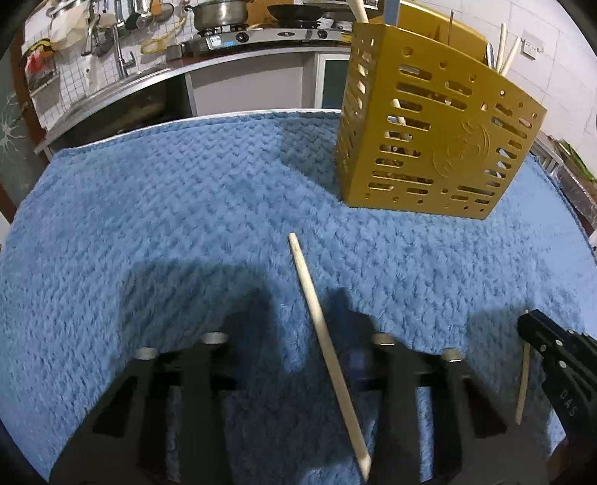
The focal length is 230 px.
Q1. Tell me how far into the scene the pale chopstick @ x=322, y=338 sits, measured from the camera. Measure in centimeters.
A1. 10.9 cm, roughly.

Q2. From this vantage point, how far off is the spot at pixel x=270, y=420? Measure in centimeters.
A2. Maybe 8.6 cm.

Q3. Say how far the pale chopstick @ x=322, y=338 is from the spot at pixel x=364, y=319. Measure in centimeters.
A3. Straight line: 2.4 cm.

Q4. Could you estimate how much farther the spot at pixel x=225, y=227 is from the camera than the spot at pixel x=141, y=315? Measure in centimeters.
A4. by 4.1 cm

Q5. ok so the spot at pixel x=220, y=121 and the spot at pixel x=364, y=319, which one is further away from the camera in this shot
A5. My answer is the spot at pixel x=220, y=121.

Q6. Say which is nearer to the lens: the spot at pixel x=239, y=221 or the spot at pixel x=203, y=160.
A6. Should be the spot at pixel x=239, y=221.

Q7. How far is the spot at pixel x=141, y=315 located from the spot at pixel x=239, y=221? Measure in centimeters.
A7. The distance is about 9.0 cm.

